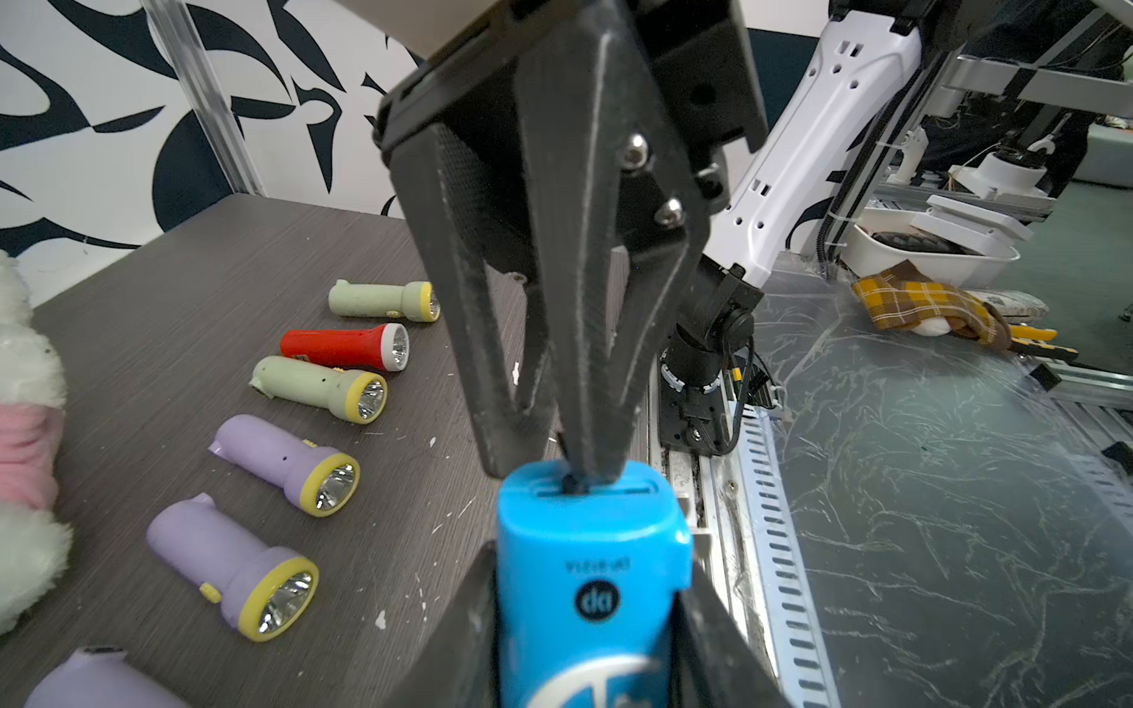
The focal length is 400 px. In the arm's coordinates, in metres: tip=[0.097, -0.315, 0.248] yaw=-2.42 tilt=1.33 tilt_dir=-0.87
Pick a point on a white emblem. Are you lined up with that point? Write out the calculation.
White emblem: at (590, 679)
Going straight down, the gripper lands at: (577, 563)
Offset right in the image: about 0.001 m
Offset up in the image: about -0.023 m
Image right, in the arm's axes = (cos(yaw), sin(yaw)) = (cos(-2.42), sin(-2.42)) = (-0.751, -0.661)
Image up, in the arm's axes = (-sin(yaw), cos(yaw)) = (0.661, -0.751)
Move = offset right * image right + offset up * image up = 0.001 * (-0.751, -0.661) + (-0.023) * (0.661, -0.751) = (-0.016, 0.017) m
Goal = tip + move = (0.097, -0.315) + (-0.016, 0.017) = (0.081, -0.298) m
Length of the move = sqrt((-0.016)^2 + 0.017^2) = 0.023 m
Lined up (within 0.02 m)? 0.023 >= 0.02, so no
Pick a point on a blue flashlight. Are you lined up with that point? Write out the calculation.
Blue flashlight: at (589, 552)
Going straight down, the gripper lands at: (577, 563)
Offset right in the image: about 0.000 m
Offset up in the image: about -0.011 m (measured in the arm's xy plane; from this camera angle, the point appears above the landing spot)
Image right, in the arm's axes = (cos(yaw), sin(yaw)) = (cos(-2.42), sin(-2.42)) = (-0.751, -0.661)
Image up, in the arm's axes = (-sin(yaw), cos(yaw)) = (0.661, -0.751)
Move = offset right * image right + offset up * image up = 0.000 * (-0.751, -0.661) + (-0.011) * (0.661, -0.751) = (-0.007, 0.008) m
Goal = tip + move = (0.097, -0.315) + (-0.007, 0.008) = (0.090, -0.307) m
Length of the move = sqrt((-0.007)^2 + 0.008^2) = 0.011 m
Lined up (within 0.02 m)? 0.011 < 0.02, so yes
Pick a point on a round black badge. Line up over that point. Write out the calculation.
Round black badge: at (598, 600)
Going straight down, the gripper lands at: (577, 563)
Offset right in the image: about 0.002 m
Offset up in the image: about -0.015 m
Image right, in the arm's axes = (cos(yaw), sin(yaw)) = (cos(-2.42), sin(-2.42)) = (-0.751, -0.661)
Image up, in the arm's axes = (-sin(yaw), cos(yaw)) = (0.661, -0.751)
Move = offset right * image right + offset up * image up = 0.002 * (-0.751, -0.661) + (-0.015) * (0.661, -0.751) = (-0.011, 0.010) m
Goal = tip + move = (0.097, -0.315) + (-0.011, 0.010) = (0.086, -0.305) m
Length of the move = sqrt((-0.011)^2 + 0.010^2) = 0.015 m
Lined up to begin with (within 0.02 m)? 0.015 < 0.02, so yes
